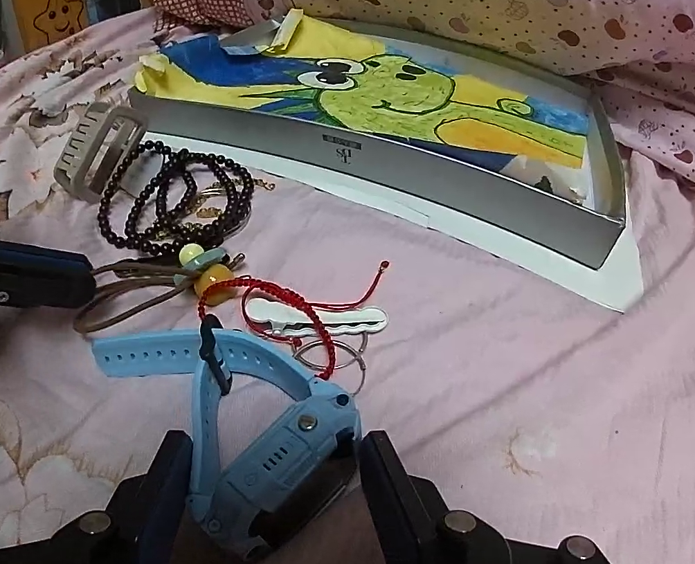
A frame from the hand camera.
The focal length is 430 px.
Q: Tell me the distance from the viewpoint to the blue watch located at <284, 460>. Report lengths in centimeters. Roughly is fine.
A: 10 cm
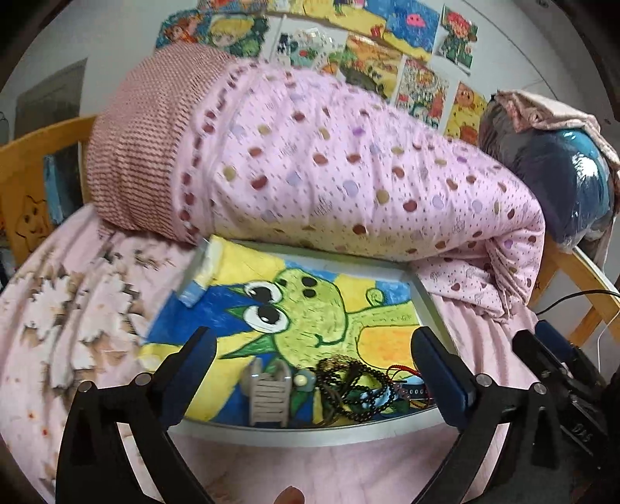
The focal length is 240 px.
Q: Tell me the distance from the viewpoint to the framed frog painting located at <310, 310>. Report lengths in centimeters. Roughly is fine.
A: 31 cm
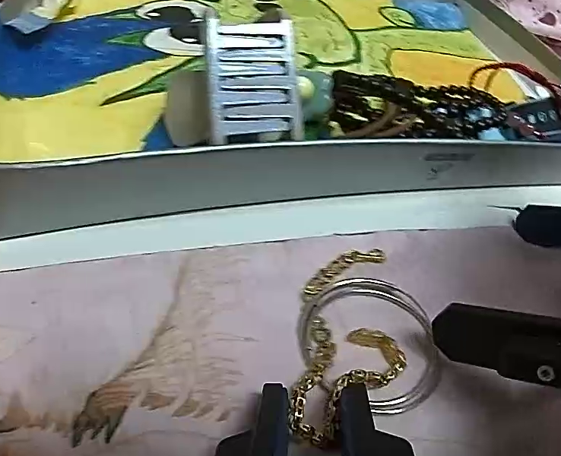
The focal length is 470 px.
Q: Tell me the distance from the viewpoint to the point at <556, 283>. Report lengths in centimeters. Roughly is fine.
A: 17 cm
